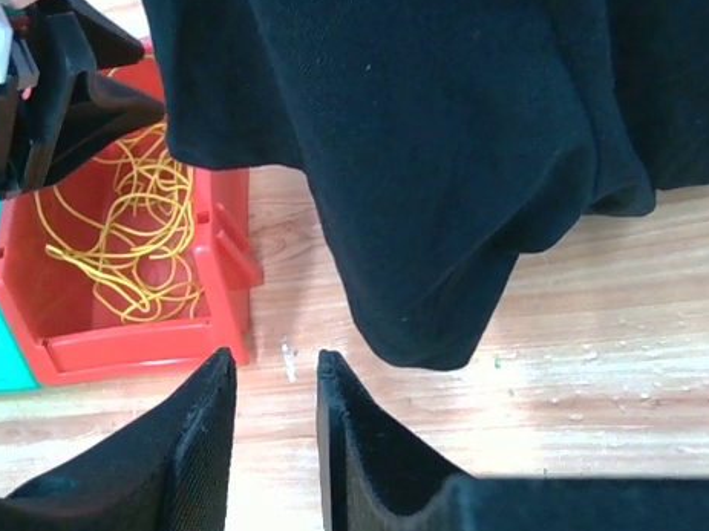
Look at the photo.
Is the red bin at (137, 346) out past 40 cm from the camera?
No.
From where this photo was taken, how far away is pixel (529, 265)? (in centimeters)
34.1
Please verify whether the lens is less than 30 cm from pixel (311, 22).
Yes.
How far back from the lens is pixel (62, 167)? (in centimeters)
30.0
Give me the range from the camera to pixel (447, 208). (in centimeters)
15.7
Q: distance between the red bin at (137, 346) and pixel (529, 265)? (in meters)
0.203
